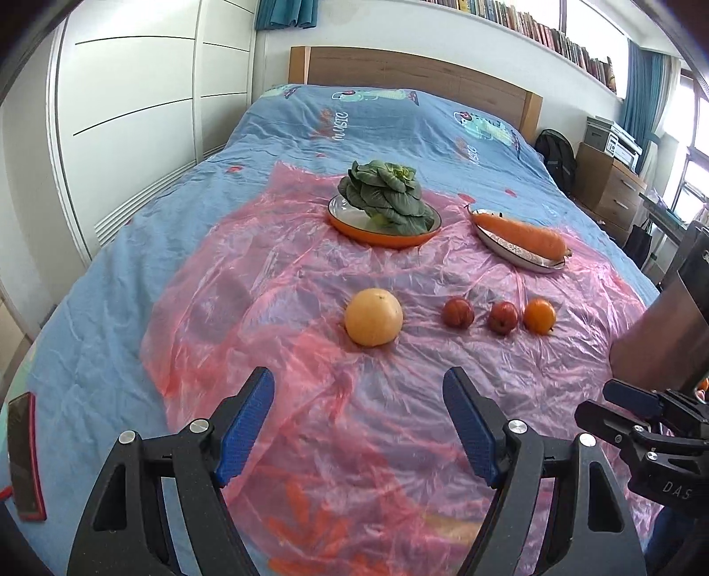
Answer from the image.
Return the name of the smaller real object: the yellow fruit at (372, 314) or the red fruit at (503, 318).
red fruit
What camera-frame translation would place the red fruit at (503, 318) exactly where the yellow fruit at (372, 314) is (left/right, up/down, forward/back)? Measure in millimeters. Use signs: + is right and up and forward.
(-139, 7, -28)
